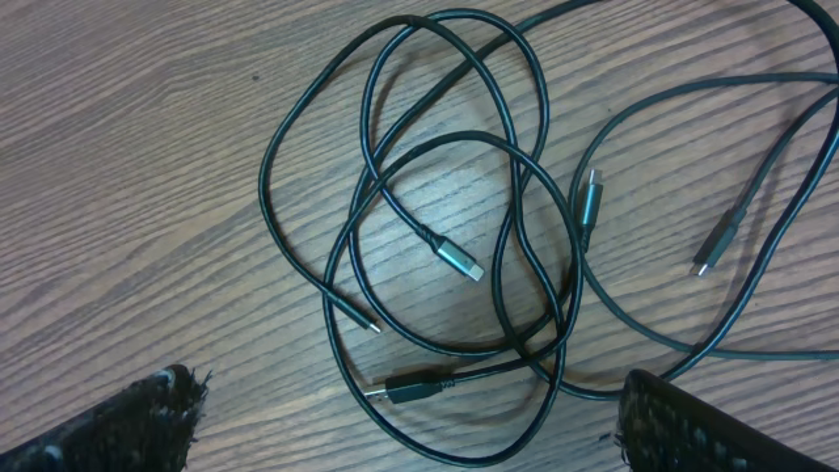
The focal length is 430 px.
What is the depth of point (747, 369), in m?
0.22
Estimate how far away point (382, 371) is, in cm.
24.0
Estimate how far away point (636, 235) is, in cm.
22.7
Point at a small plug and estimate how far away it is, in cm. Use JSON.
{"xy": [724, 231], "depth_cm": 21.6}
